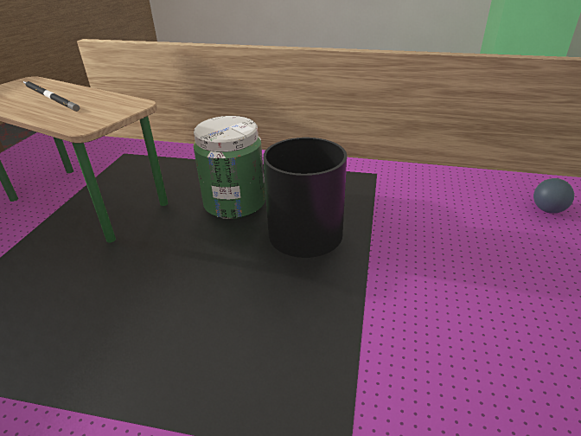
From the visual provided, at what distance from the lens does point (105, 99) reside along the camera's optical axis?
19.29 inches

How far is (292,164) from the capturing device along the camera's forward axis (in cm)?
48.6

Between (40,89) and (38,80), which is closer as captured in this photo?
(40,89)

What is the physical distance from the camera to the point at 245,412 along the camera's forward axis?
0.317 metres

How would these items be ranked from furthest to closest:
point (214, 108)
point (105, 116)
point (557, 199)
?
1. point (214, 108)
2. point (557, 199)
3. point (105, 116)

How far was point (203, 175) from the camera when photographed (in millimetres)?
495

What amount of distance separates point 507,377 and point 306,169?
0.946 feet

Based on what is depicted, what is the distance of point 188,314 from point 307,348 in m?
0.118

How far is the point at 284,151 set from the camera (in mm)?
472

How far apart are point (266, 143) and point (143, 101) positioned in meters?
0.413

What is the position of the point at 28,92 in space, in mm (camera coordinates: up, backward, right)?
(151, -514, -316)

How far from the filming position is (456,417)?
309mm

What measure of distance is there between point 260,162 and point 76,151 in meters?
0.196

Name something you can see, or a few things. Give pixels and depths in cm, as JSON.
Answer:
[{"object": "ball", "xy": [553, 195], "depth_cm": 49.1}, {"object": "jar", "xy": [230, 166], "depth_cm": 47.7}, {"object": "pen", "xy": [52, 96], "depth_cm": 48.3}, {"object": "mug", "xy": [305, 197], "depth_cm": 41.6}]

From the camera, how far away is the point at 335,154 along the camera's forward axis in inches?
18.17

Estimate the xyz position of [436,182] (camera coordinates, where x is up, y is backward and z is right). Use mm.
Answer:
(50, -586, 203)

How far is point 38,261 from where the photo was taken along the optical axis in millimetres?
468
